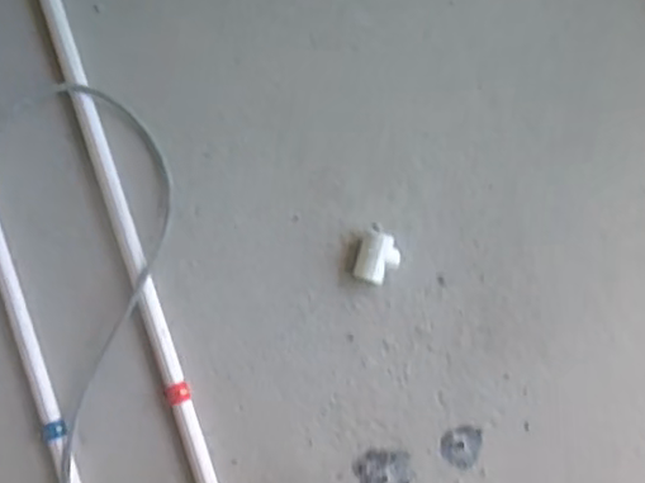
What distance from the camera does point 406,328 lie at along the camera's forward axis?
926mm

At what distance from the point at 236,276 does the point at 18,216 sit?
0.938 feet

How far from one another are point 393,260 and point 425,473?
0.868ft

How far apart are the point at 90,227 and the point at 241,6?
13.25 inches

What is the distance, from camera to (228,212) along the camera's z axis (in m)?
0.912

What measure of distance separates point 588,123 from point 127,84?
0.563 meters

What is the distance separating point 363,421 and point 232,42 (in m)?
0.501

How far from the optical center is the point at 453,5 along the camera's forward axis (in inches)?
36.46

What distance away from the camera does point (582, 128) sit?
0.918 m

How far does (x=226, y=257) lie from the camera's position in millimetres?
914

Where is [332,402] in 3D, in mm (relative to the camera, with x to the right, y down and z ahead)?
(12, 200, 923)

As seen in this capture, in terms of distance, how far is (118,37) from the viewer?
90.8 cm

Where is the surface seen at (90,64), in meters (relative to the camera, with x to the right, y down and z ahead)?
(-0.290, -0.222, 0.898)

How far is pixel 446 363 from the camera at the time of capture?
927mm

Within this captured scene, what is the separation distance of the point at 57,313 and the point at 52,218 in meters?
0.120

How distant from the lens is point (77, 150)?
0.896m

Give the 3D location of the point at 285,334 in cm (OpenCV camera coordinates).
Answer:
(-4.7, 11.6, 92.6)

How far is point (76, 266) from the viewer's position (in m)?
0.898
